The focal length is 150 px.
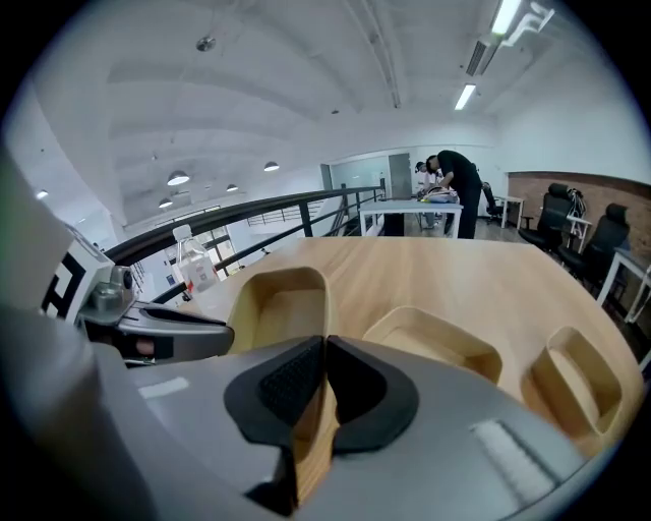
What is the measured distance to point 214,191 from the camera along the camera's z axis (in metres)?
4.98

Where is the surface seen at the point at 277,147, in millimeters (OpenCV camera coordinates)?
(-1831, -4282, 4836)

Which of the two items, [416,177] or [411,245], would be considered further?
[416,177]

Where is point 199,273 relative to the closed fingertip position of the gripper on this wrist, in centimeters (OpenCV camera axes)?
(-21.1, -3.2, 11.4)

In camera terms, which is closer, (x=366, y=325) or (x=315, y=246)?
(x=366, y=325)

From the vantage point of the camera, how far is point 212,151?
11.231ft

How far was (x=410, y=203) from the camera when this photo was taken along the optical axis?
5.737ft

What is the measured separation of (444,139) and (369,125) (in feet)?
6.98

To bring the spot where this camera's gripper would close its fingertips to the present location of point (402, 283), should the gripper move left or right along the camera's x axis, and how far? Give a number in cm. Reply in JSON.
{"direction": "right", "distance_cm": 18.4}

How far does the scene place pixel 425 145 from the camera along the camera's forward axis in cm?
318.1

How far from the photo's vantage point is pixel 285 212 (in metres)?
6.09

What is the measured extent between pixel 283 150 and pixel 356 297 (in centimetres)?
639.0

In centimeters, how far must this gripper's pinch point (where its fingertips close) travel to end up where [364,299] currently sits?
22.1

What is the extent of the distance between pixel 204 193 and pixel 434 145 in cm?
775.8

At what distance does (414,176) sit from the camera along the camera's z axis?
473.7 centimetres

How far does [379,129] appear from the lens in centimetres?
348.3

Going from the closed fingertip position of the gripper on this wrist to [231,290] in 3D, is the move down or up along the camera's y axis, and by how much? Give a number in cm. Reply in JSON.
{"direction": "down", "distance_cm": 3.9}

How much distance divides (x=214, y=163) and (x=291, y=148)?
282.1 cm

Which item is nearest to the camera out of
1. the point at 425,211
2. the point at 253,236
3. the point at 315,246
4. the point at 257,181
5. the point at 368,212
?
the point at 315,246

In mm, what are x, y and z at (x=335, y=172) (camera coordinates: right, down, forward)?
(372, -3600, 5714)

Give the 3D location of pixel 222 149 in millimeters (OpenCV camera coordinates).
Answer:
(-3228, -3488, 3597)

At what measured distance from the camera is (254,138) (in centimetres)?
384.9

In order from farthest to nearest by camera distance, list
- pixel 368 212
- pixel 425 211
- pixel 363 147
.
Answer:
pixel 363 147 > pixel 368 212 > pixel 425 211

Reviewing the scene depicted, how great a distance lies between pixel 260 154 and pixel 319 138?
244.3 cm

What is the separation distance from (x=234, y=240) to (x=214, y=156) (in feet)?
12.82

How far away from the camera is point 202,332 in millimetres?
106
